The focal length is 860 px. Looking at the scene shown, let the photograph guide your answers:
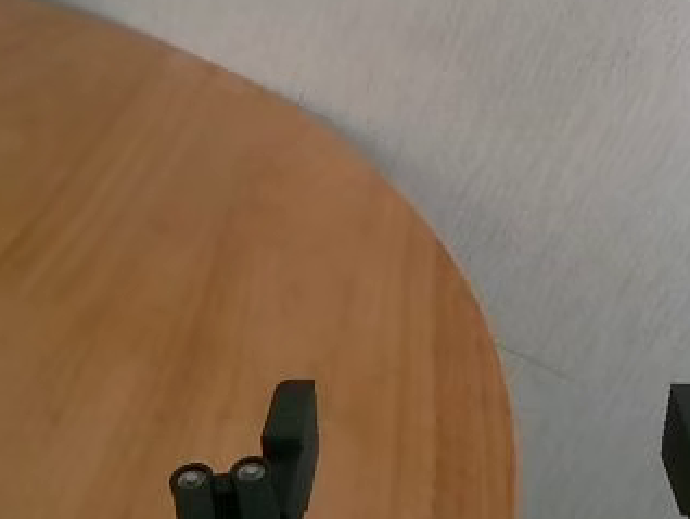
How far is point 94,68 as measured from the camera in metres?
0.544

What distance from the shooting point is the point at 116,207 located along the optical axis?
0.433 meters

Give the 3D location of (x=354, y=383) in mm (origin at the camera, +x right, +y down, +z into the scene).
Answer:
(5, 53, 377)

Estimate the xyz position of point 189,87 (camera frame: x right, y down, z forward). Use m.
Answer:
(-0.099, -0.111, 0.558)

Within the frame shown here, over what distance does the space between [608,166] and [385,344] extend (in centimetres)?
22.0

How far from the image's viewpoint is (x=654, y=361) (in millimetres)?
584

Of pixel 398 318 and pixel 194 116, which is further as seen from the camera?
pixel 194 116

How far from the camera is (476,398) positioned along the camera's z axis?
38.9 centimetres

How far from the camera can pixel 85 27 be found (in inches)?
23.05

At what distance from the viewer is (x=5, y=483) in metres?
0.297

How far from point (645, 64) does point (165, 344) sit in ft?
1.054

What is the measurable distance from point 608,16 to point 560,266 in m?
0.173

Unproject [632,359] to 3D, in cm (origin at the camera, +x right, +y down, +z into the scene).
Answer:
(20.1, 7.0, 58.9)

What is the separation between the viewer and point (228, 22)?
0.578m

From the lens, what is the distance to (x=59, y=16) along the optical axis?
589mm

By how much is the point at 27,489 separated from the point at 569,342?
40.1cm

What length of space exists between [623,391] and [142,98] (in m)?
0.382

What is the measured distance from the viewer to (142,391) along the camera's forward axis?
1.124 ft

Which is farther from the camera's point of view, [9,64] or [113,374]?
[9,64]

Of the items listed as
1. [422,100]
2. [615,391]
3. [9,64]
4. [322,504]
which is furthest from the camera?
[615,391]

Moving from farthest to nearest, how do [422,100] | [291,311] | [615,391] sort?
[615,391] > [422,100] > [291,311]

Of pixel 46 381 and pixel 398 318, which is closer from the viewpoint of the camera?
pixel 46 381

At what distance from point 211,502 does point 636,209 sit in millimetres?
453
